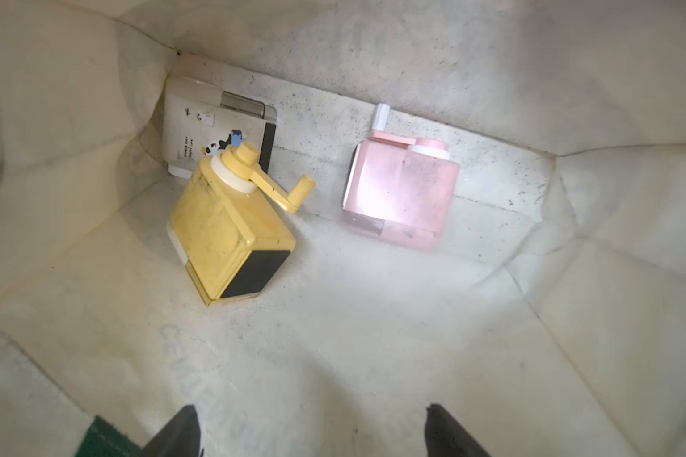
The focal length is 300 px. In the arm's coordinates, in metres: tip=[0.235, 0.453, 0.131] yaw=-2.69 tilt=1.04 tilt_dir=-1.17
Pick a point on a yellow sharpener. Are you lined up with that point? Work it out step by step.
Yellow sharpener: pixel (228, 235)
Spot straight below the gripper: (295, 441)
Error right in the image ≈ -0.047 m
Error up in the image ≈ 0.097 m
Image right, in the arm's axes = (cos(yaw), sin(yaw)) = (cos(-2.69), sin(-2.69)) = (-0.900, -0.436)
Image up, in the arm's axes = (-sin(yaw), cos(yaw)) = (0.436, -0.900)
Move = error right × image right + error up × image up = -0.047 × (-0.900, -0.436) + 0.097 × (0.436, -0.900) = (0.085, -0.067) m
New position = tip + move = (0.235, 0.453) + (0.085, -0.067) = (0.320, 0.386) m
Distance to move = √(0.085² + (-0.067)²) = 0.108 m
Lined up (within 0.02 m)? 0.108 ≥ 0.02, so no
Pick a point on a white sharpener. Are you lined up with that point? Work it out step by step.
White sharpener: pixel (208, 129)
Spot straight below the gripper: (295, 441)
Error right in the image ≈ -0.075 m
Error up in the image ≈ 0.186 m
Image right, in the arm's axes = (cos(yaw), sin(yaw)) = (cos(-2.69), sin(-2.69)) = (-0.900, -0.436)
Image up, in the arm's axes = (-sin(yaw), cos(yaw)) = (0.436, -0.900)
Move = error right × image right + error up × image up = -0.075 × (-0.900, -0.436) + 0.186 × (0.436, -0.900) = (0.149, -0.135) m
New position = tip + move = (0.235, 0.453) + (0.149, -0.135) = (0.384, 0.318) m
Distance to move = √(0.149² + (-0.135)²) = 0.201 m
Lined up (within 0.02 m)? 0.201 ≥ 0.02, so no
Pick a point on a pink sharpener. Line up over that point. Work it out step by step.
Pink sharpener: pixel (398, 194)
Spot straight below the gripper: (295, 441)
Error right in the image ≈ 0.069 m
Error up in the image ≈ 0.147 m
Image right, in the arm's axes = (cos(yaw), sin(yaw)) = (cos(-2.69), sin(-2.69)) = (-0.900, -0.436)
Image up, in the arm's axes = (-sin(yaw), cos(yaw)) = (0.436, -0.900)
Move = error right × image right + error up × image up = 0.069 × (-0.900, -0.436) + 0.147 × (0.436, -0.900) = (0.002, -0.162) m
New position = tip + move = (0.235, 0.453) + (0.002, -0.162) = (0.237, 0.291) m
Distance to move = √(0.002² + (-0.162)²) = 0.162 m
Already lined up (within 0.02 m)? 0.162 ≥ 0.02, so no
